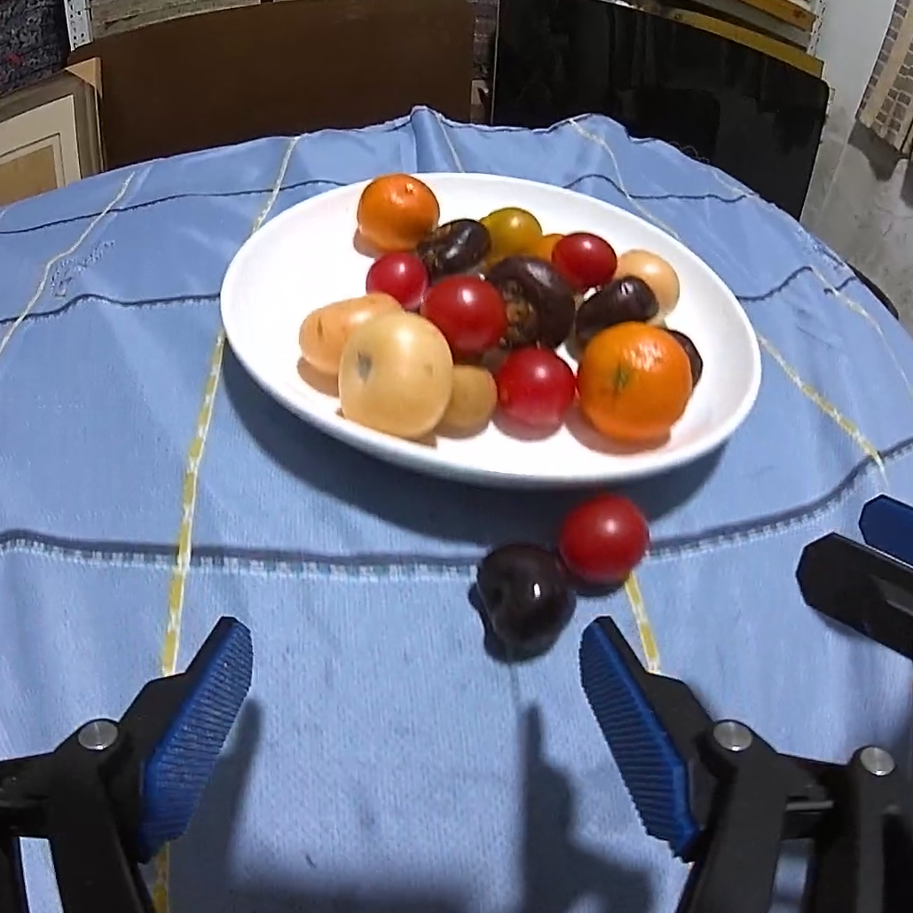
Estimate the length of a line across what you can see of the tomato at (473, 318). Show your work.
Real size ≈ 3.0 cm
Edges: (441, 281), (496, 344)
Size in the image = √((496 − 441)² + (344 − 281)²) = 84 px
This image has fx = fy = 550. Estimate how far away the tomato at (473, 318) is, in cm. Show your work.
Depth = focal length × real size ÷ size in the image = 550 × 3.0 ÷ 84 = 19.6 cm
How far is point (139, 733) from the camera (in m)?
0.074
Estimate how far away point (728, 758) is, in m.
0.065
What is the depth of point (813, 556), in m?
0.101
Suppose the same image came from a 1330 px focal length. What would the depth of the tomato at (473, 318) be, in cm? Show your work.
Depth = focal length × real size ÷ size in the image = 1330 × 3.0 ÷ 84 = 47.5 cm
